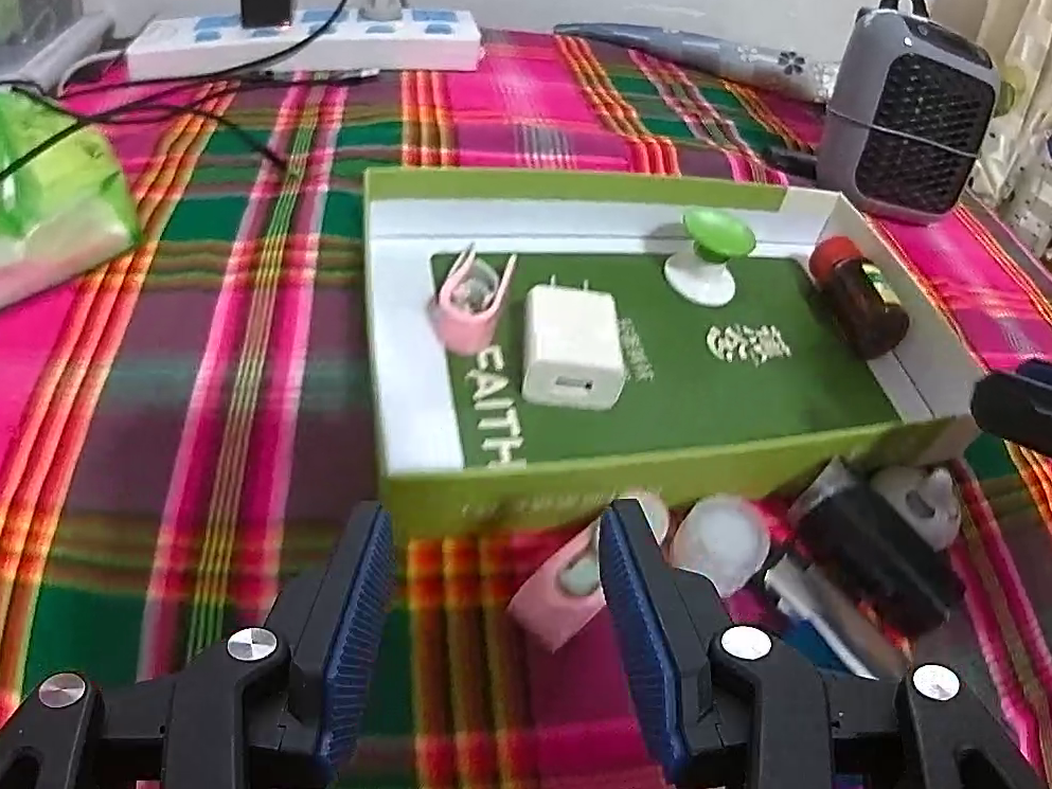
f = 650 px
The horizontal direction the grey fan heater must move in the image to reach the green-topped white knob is left.
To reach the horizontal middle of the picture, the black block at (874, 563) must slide left.
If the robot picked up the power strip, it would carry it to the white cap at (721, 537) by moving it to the right in the frame.
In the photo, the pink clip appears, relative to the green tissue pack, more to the right.
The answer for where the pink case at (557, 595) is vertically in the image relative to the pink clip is down.
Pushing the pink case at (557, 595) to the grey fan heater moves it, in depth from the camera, farther
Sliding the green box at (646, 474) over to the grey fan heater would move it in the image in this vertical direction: up.
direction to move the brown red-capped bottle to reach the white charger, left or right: left
